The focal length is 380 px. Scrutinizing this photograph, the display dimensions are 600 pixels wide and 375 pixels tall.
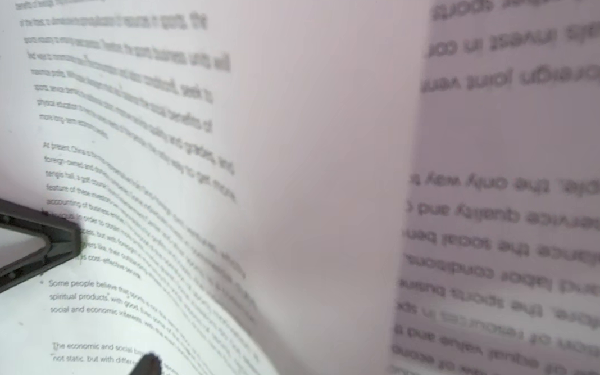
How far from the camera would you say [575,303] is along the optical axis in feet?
0.287

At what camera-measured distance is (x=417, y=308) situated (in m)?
0.105

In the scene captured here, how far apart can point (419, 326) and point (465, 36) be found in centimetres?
6.8

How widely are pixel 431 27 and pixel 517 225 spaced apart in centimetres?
4.2

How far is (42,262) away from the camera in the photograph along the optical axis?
0.158 m

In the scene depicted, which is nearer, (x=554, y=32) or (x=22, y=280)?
(x=554, y=32)

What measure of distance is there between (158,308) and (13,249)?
74 mm

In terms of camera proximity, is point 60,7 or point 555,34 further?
point 60,7

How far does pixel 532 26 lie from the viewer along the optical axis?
0.072m

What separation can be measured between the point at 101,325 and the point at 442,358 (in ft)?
0.493

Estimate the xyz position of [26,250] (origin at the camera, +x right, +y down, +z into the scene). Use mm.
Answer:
(-124, 27, 157)

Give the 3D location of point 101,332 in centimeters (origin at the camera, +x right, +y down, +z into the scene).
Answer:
(-9.7, 6.6, 17.7)

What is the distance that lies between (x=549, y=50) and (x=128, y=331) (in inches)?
7.08

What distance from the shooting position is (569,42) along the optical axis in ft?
0.234

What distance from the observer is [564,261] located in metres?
0.085

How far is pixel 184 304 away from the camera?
136mm

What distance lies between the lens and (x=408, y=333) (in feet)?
0.358

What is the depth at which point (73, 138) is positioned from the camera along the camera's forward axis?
0.143 metres

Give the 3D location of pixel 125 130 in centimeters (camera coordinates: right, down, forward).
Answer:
(-5.8, -1.8, 11.7)

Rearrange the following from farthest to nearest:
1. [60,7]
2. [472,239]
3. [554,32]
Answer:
1. [60,7]
2. [472,239]
3. [554,32]

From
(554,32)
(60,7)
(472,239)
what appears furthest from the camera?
(60,7)
